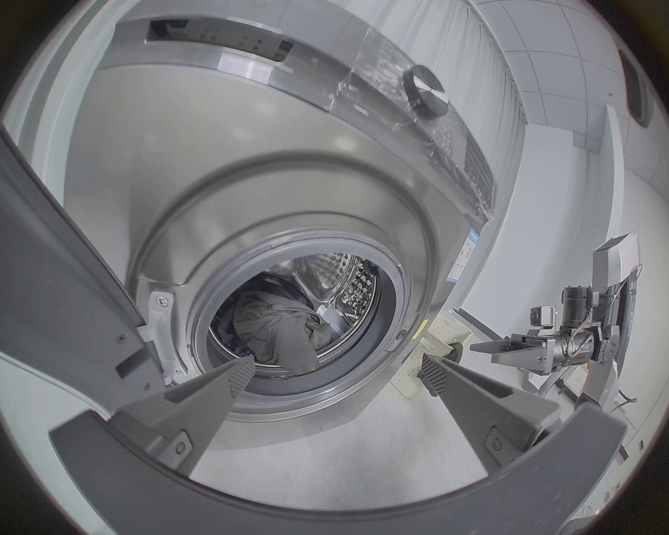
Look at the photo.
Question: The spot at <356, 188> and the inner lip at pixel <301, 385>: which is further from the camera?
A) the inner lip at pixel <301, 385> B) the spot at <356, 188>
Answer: A

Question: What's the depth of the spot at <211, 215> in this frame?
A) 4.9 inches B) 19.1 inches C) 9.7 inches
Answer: A

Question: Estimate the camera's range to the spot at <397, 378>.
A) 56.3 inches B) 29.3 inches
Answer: B

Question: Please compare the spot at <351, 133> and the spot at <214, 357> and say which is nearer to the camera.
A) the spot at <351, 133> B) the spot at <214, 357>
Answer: A

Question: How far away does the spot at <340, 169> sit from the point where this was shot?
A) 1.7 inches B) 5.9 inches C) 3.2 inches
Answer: B

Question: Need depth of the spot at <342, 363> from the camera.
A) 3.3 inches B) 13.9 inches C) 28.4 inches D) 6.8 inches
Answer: B

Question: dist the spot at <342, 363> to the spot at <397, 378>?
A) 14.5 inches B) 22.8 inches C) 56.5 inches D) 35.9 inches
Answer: B

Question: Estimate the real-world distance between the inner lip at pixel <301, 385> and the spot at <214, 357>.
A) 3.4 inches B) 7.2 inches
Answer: B

